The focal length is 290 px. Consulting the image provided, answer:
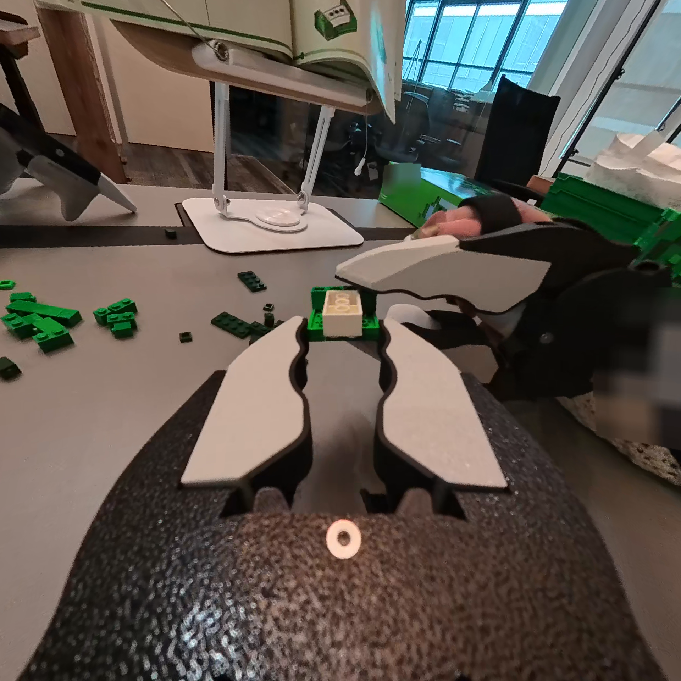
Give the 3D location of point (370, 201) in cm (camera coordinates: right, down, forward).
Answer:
(6.5, -29.6, 61.0)

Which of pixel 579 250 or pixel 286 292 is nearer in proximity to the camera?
pixel 579 250

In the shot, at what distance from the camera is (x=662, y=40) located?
107.86 inches

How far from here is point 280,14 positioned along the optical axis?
250 mm

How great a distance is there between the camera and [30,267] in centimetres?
23.9

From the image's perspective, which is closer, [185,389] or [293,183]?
[185,389]

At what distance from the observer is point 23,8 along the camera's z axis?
6.350 ft

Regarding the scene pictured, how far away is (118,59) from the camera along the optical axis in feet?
8.04

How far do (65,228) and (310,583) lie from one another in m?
0.40

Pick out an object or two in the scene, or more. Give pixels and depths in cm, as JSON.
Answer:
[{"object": "grey counter", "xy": [110, 405], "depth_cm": 16.8}, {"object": "small bright-green lego assembly", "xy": [317, 326], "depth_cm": 12.7}, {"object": "open instruction booklet", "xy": [331, 37], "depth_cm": 26.4}, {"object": "white folding book stand", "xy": [272, 225], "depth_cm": 39.0}, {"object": "cream-white rectangular brick", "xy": [342, 312], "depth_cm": 11.6}, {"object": "green lego box", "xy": [435, 195], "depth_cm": 49.2}]

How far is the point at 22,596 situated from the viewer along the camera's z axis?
10.7cm

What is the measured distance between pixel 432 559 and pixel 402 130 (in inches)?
157.07

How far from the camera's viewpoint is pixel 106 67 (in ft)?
7.97

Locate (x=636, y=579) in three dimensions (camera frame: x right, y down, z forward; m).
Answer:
(0.164, 0.133, 0.159)

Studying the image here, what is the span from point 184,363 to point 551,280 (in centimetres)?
22.1

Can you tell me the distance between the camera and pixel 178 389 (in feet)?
0.61

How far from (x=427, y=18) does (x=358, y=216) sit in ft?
21.03

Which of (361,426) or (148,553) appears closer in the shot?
(148,553)
